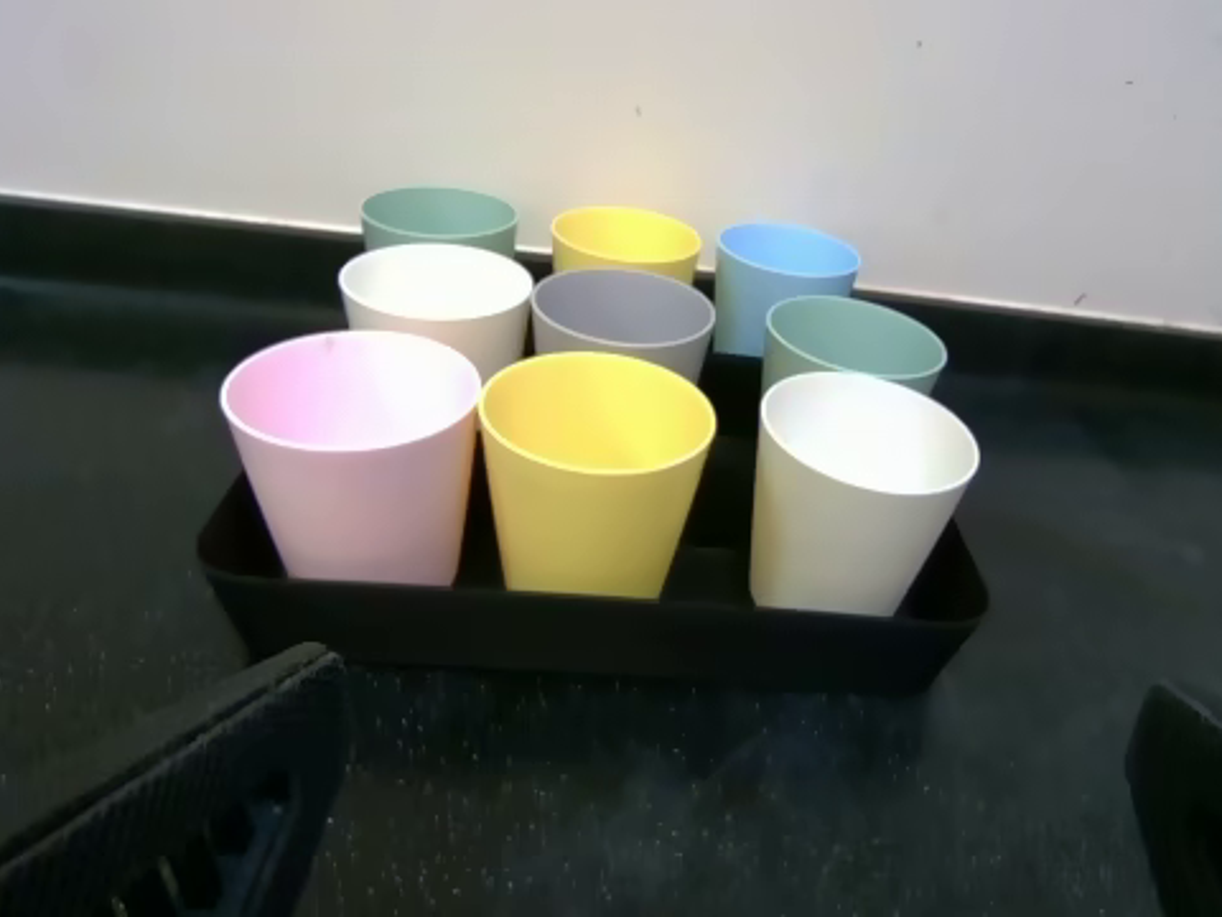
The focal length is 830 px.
To narrow the gap between the pink cup at (350,403) and the yellow cup at (599,421) by nudging only the yellow cup at (599,421), which side of the yellow cup at (599,421) do you touch, right or left, in the camera's view?
right
Knock the pink cup at (350,403) into the yellow cup at (599,421): which way does the yellow cup at (599,421) go on camera, left or right?
right
Starting from the centre of the picture, which direction leads toward the green cup at (418,207), right or left?
left
